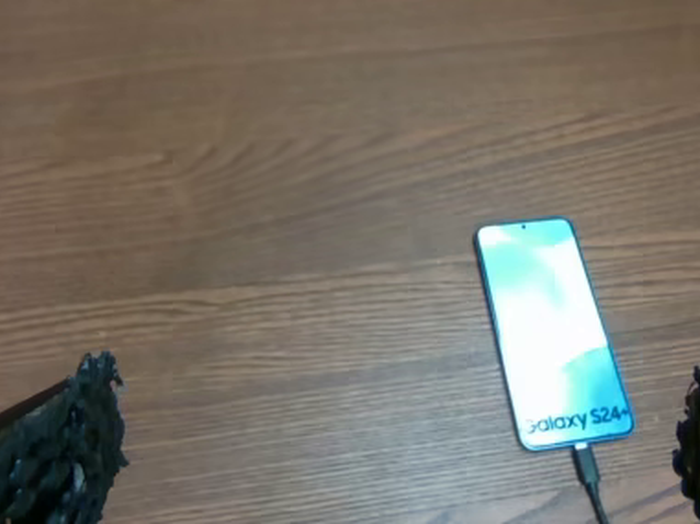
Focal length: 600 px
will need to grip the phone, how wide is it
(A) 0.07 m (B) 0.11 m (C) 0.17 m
(A)
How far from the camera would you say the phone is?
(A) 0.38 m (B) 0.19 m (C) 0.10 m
(A)
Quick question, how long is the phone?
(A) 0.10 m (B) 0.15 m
(B)
